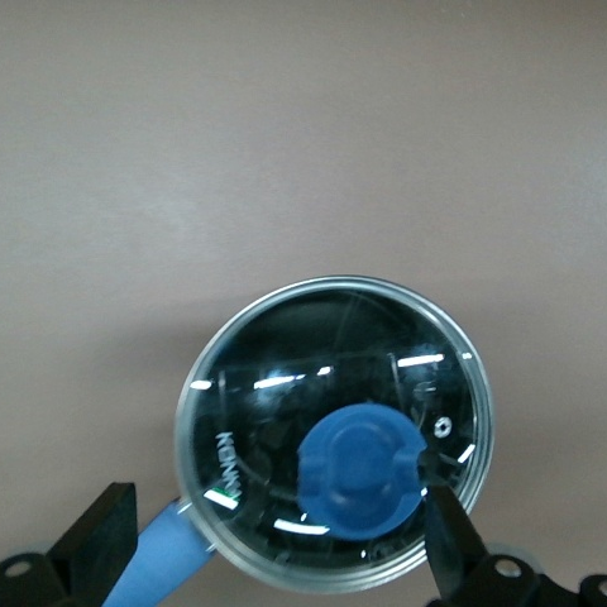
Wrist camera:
Looking at the picture, what's the actual width of the knob?
Approx. 0.052 m

Between the blue handle and the knob, which is at greater depth?
The blue handle

